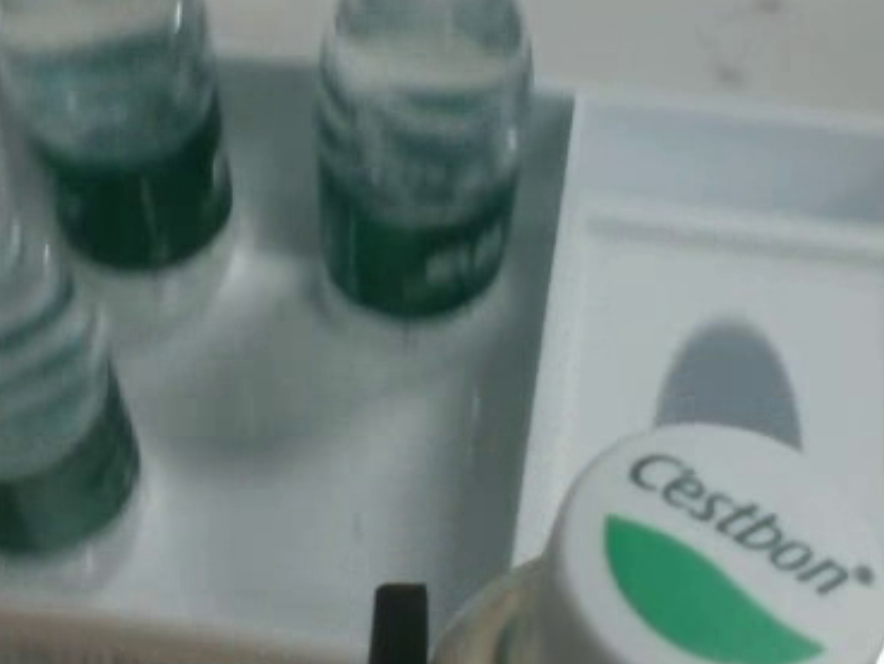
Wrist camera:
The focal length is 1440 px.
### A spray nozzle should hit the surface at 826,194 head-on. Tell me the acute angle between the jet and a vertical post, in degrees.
About 81 degrees

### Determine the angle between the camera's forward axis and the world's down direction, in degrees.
About 31 degrees

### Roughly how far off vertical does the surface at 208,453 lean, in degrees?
About 90 degrees

